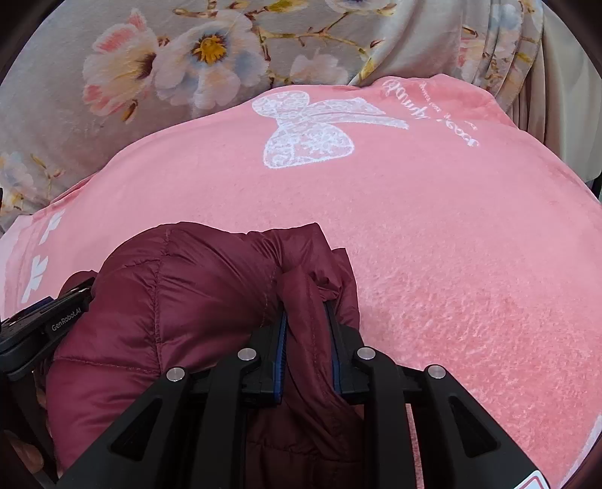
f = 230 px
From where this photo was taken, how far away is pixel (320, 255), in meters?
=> 0.127 m.
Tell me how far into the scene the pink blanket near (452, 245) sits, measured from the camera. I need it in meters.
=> 0.148 m.
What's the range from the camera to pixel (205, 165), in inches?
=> 10.2 in.
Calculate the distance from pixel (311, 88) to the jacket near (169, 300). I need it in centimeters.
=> 46.6 cm.
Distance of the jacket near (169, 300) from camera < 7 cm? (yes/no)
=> No.
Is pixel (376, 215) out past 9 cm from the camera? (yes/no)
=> Yes.
